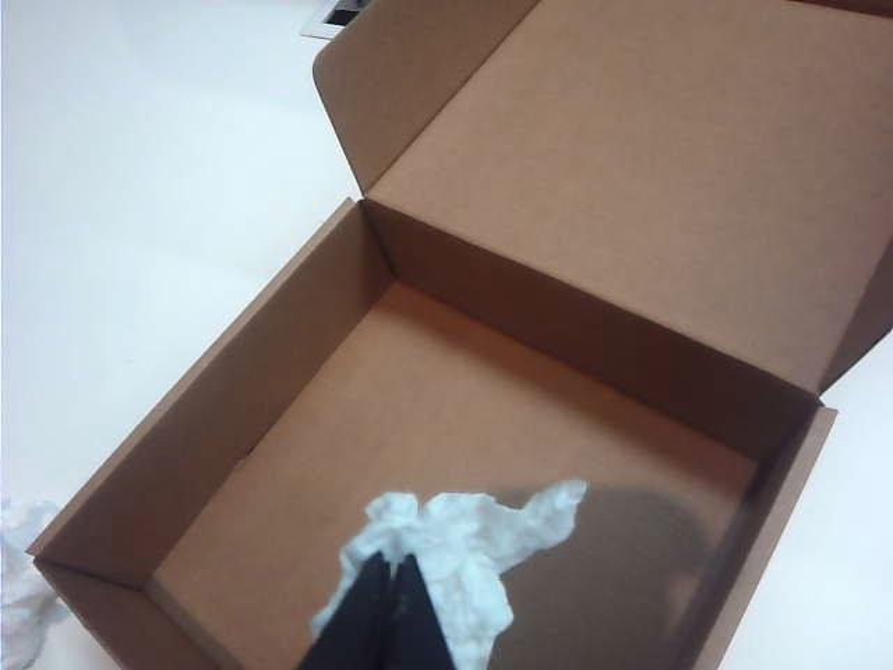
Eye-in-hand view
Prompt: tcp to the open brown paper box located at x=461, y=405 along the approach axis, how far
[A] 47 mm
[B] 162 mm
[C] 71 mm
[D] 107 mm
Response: [B] 162 mm

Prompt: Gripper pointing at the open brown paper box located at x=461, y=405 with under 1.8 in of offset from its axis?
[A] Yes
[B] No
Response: [B] No

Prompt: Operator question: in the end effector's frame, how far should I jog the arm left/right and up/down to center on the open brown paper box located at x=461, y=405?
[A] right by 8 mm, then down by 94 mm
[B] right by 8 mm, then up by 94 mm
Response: [A] right by 8 mm, then down by 94 mm

